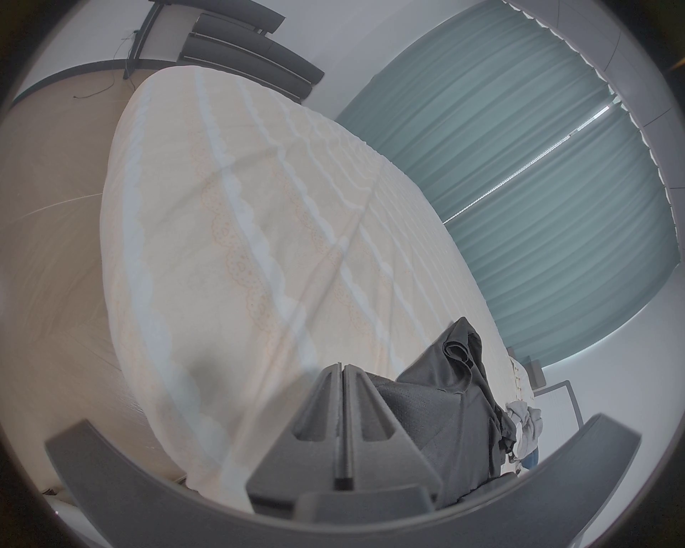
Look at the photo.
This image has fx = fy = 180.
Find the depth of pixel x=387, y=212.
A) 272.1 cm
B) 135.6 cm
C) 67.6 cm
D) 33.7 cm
D
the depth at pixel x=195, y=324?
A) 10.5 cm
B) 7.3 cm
B
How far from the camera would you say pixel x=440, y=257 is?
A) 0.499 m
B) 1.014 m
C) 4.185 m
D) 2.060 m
A
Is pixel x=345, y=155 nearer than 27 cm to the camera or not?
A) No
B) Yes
A
